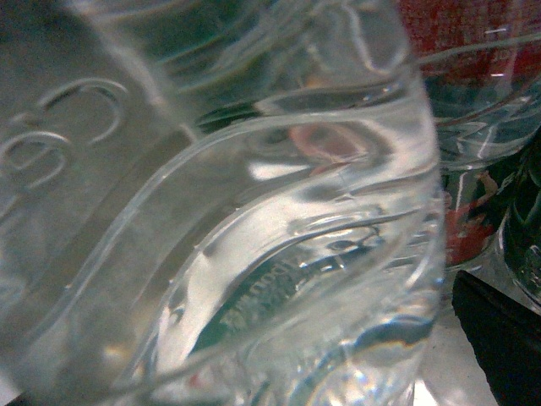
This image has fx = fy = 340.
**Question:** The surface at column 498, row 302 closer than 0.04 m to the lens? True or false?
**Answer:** false

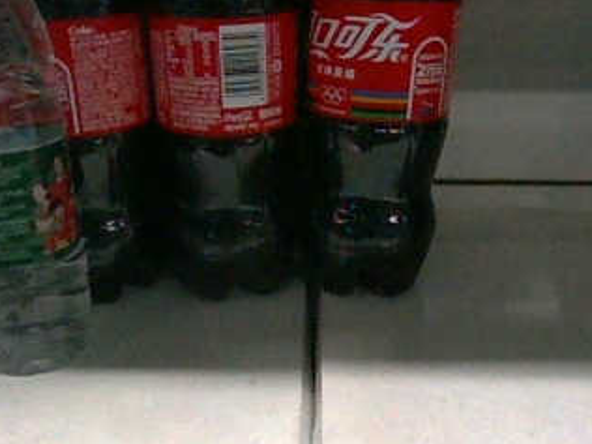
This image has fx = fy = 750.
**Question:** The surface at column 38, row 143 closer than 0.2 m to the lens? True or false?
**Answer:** false

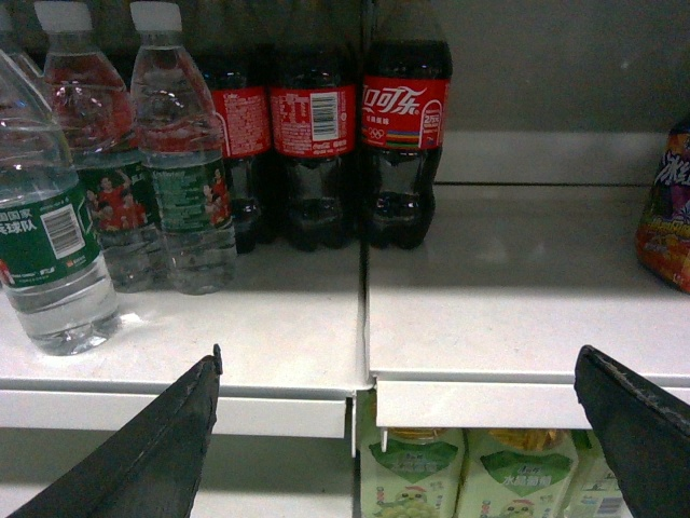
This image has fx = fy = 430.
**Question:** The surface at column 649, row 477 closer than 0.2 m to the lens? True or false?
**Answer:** true

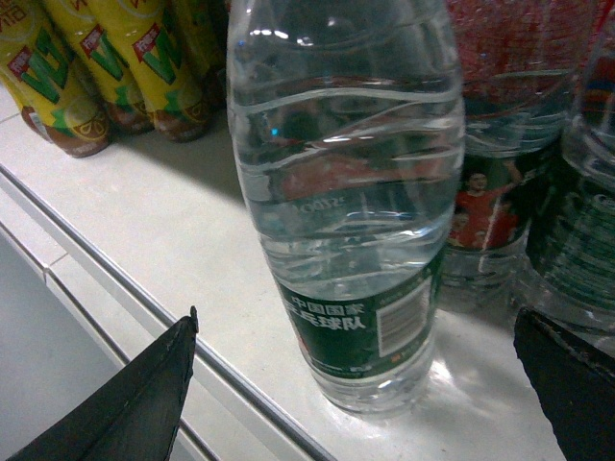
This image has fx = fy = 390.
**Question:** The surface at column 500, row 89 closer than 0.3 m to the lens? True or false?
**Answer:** true

